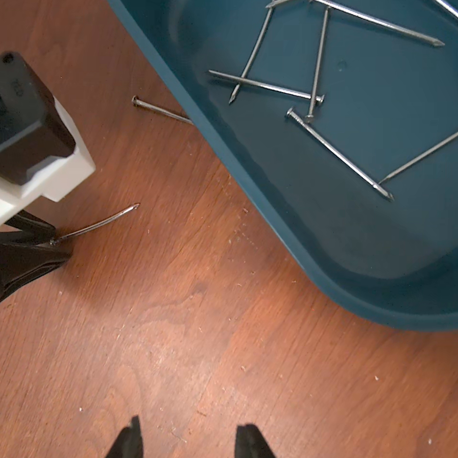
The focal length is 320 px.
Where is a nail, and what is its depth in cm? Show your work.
Pixel: (291, 114)
Edge pixels: (288, 110), (391, 200)
Apparent size = √((391 - 288)² + (200 - 110)²) = 137 px
Physical size ≈ 7.4 cm
Distance from the camera = focal length × physical size / apparent size = 320 × 7.4 / 137 = 17.3 cm
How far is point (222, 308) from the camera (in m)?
0.205
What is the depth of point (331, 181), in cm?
18.3
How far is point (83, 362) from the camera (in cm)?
23.6
